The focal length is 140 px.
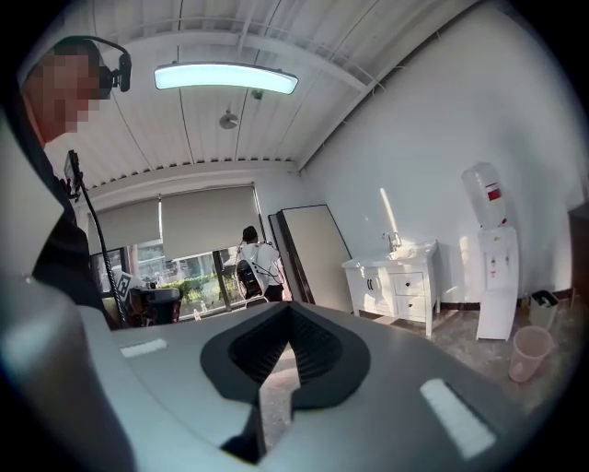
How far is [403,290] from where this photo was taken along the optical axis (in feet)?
3.510

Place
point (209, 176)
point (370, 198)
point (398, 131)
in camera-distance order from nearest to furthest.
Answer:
point (398, 131) < point (370, 198) < point (209, 176)

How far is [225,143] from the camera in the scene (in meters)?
1.836

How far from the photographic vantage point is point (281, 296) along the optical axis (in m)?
1.697

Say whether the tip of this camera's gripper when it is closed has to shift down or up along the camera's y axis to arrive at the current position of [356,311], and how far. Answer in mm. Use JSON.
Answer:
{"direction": "down", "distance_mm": 1013}

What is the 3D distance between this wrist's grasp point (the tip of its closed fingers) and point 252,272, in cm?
152.1

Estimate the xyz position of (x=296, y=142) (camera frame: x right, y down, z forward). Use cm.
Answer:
(10.5, -163.8, 226.2)

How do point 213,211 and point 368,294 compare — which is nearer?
point 368,294

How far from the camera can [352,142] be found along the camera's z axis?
5.733ft

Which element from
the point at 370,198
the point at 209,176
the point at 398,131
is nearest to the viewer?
the point at 398,131

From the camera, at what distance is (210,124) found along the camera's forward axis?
141.1 centimetres

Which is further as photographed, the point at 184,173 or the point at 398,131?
the point at 184,173

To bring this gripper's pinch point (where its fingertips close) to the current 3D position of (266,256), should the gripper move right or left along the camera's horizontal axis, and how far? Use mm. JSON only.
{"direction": "left", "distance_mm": 293}

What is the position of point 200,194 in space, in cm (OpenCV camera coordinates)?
(-164.6, -68.8, 222.1)

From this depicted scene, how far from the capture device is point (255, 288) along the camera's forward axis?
1500 millimetres

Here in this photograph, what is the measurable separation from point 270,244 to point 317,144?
1875 mm

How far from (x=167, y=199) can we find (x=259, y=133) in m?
1.968

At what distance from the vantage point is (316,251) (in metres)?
2.047

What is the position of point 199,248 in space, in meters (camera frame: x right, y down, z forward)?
(-1.514, 0.256, 2.052)

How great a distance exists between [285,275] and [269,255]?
2.062 ft

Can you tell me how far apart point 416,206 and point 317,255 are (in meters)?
1.424

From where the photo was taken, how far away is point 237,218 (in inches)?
95.35

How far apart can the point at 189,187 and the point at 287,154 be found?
1958 mm

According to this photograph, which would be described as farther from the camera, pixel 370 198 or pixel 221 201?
pixel 221 201

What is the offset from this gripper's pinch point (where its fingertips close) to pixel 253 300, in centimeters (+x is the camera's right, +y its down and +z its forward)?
(-42.2, 72.6, 136.7)

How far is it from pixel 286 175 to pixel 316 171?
2.109 feet

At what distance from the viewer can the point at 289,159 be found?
2.780 meters
